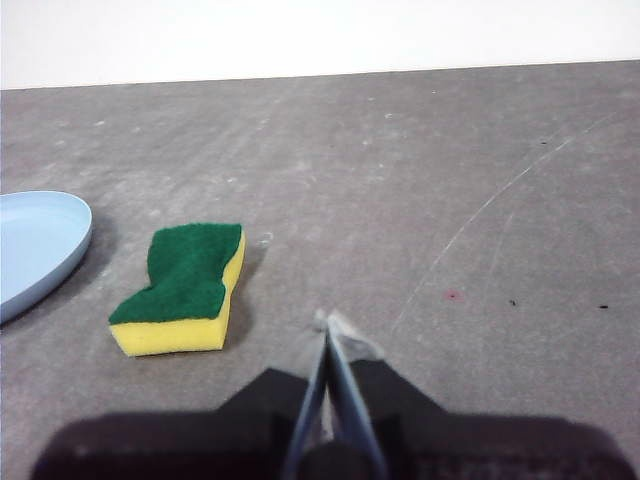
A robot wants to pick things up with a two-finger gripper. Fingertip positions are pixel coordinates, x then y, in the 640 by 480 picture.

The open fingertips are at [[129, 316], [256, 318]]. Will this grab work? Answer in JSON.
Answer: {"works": true}

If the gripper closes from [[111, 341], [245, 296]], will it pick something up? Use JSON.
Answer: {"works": true}

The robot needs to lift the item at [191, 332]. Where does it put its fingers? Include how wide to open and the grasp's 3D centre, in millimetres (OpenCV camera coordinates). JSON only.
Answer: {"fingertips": [[140, 285], [247, 284]], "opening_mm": 81, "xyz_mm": [-97, 34, 327]}

